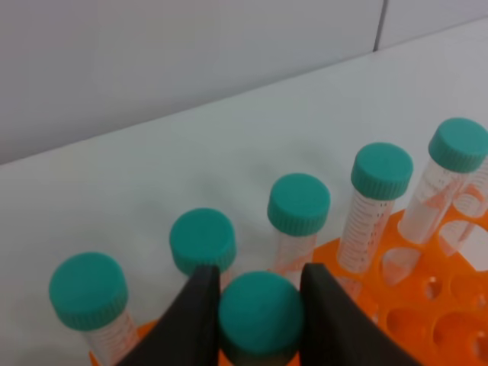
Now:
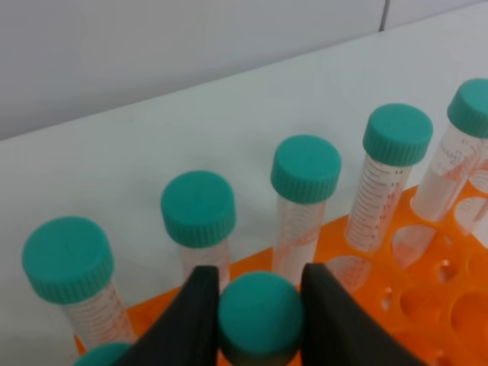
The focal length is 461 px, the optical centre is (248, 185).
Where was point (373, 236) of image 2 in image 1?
[362, 260]
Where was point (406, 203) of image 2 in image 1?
[393, 226]
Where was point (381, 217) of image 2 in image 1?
[369, 243]
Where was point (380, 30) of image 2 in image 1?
[375, 49]
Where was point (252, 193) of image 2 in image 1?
[251, 212]
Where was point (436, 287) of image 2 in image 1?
[421, 305]
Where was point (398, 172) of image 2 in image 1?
[382, 205]
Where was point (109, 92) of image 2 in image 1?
[116, 113]
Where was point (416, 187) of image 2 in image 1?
[403, 211]
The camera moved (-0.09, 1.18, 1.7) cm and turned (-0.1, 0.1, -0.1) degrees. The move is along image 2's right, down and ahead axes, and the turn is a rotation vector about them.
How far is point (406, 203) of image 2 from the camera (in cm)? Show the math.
Same point in image 1: (393, 226)
Lens distortion: small
With the camera's turn undone = (393, 226) rotated by (0.1, -0.1, 0.1) degrees = (392, 225)
Parallax in y = 225 - 203 = 22 px
Pixels from centre = 225 - 185 = 40 px
Depth = (focal length * move down - pixels from centre * move ahead) / parallax = (461 * 1.18 - 40 * 1.7) / 22 = (543.98 - 68) / 22 = 475.98 / 22 = 21.6 cm
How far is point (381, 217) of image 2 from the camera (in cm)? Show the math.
Same point in image 1: (369, 243)
Lens distortion: small
With the camera's turn undone = (369, 243) rotated by (0.1, -0.1, 0.1) degrees = (368, 242)
Parallax in y = 242 - 217 = 25 px
Pixels from centre = 242 - 185 = 57 px
Depth = (focal length * move down - pixels from centre * move ahead) / parallax = (461 * 1.18 - 57 * 1.7) / 25 = (543.98 - 96.9) / 25 = 447.08 / 25 = 17.9 cm
